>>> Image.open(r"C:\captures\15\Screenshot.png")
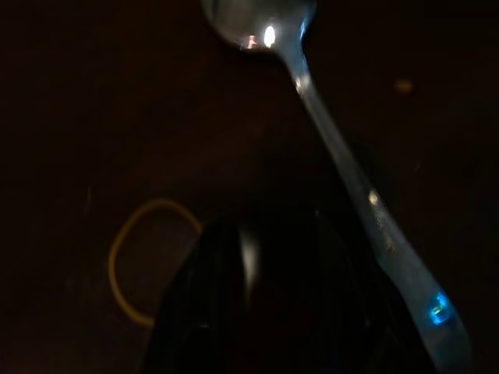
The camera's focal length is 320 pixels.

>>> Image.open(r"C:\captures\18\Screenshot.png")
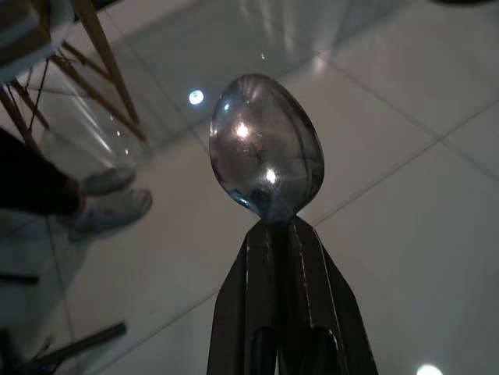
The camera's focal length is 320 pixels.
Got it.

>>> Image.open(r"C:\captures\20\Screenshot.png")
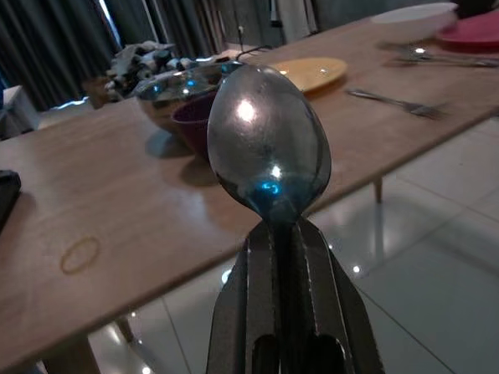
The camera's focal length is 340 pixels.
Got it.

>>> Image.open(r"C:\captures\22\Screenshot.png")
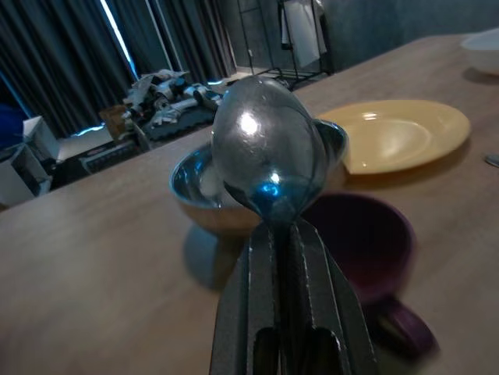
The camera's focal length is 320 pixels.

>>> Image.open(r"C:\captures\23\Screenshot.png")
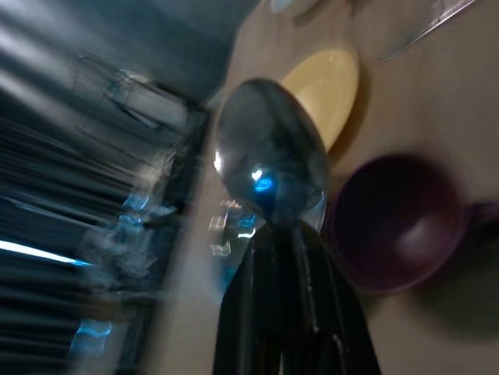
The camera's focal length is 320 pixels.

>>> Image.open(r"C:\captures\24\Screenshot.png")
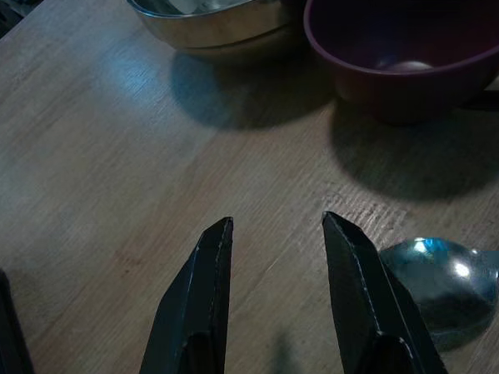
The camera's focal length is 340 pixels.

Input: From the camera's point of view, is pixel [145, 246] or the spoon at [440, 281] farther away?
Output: Pixel [145, 246].
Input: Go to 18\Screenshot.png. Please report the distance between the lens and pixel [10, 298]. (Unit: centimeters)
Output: 92.5 cm.
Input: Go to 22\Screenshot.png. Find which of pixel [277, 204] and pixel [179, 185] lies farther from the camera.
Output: Pixel [179, 185].
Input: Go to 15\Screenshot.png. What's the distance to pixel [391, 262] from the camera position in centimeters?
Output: 9.9 cm.
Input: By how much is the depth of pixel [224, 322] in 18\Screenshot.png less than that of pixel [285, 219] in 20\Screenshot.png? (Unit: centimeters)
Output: 3.1 cm.
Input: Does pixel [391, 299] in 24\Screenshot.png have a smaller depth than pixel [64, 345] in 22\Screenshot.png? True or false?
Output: True.
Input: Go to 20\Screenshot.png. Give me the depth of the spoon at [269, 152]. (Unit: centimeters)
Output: 11.1 cm.
